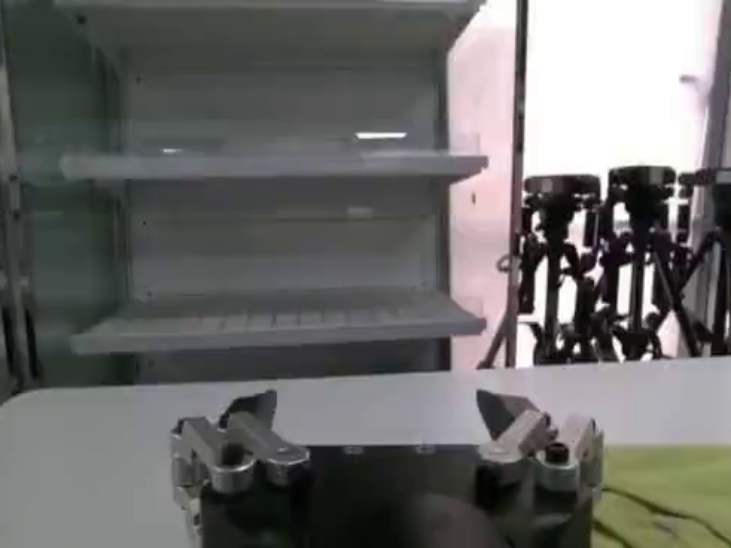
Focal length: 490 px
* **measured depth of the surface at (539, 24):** 65.8in
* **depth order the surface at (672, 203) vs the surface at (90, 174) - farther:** The surface at (672, 203)
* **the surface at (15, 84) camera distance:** 33.1in
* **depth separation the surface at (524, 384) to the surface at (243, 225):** 30.0in
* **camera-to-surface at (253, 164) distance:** 39.3in
